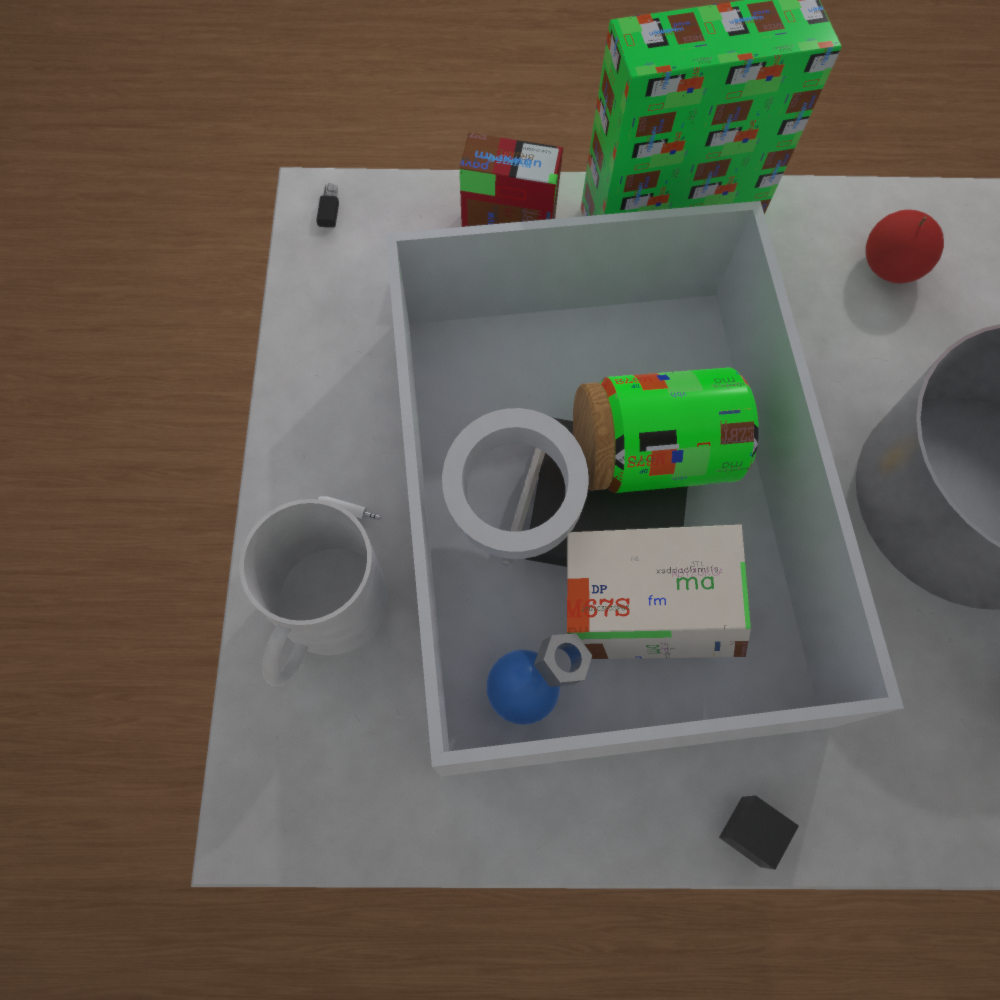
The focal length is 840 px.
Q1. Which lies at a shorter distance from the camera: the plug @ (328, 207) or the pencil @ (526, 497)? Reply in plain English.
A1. The pencil is nearer.

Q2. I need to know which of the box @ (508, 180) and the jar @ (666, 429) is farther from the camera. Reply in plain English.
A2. The box, it's more distant.

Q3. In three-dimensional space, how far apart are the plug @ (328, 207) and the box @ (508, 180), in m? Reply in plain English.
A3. About 0.189 meters.

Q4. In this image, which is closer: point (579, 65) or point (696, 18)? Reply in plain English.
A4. Point (696, 18) sits closer.

